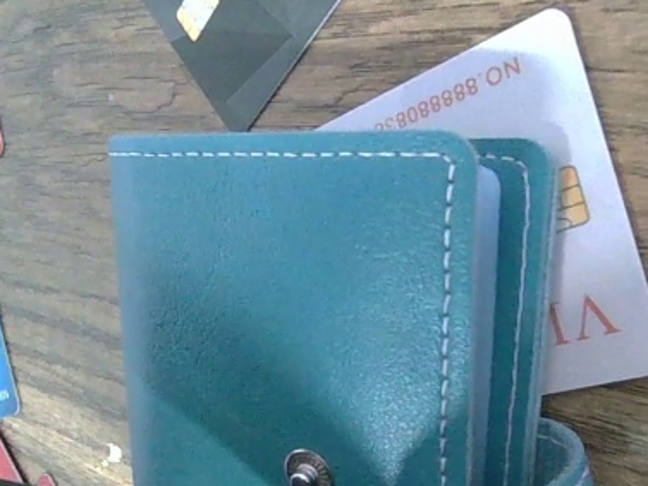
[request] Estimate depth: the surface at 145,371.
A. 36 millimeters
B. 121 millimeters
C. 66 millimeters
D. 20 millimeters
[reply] B.
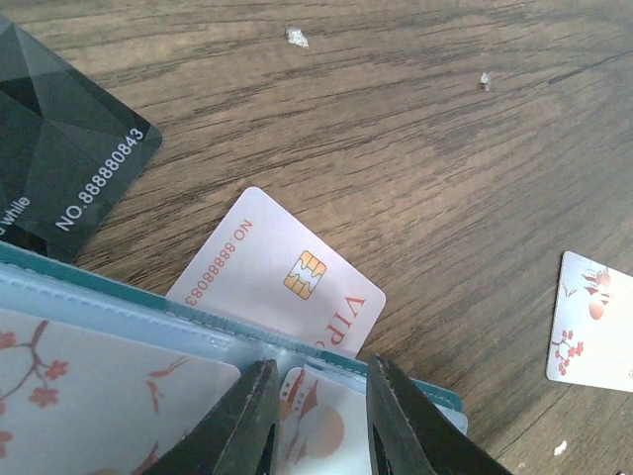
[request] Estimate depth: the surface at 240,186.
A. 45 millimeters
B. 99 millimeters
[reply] B.
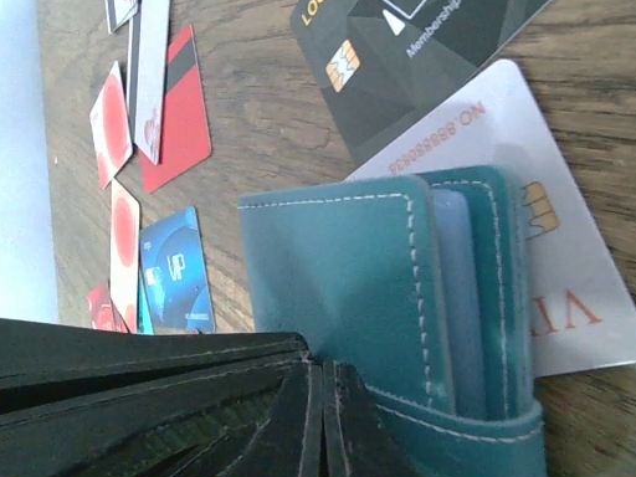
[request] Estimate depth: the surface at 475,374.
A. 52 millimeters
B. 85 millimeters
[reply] B.
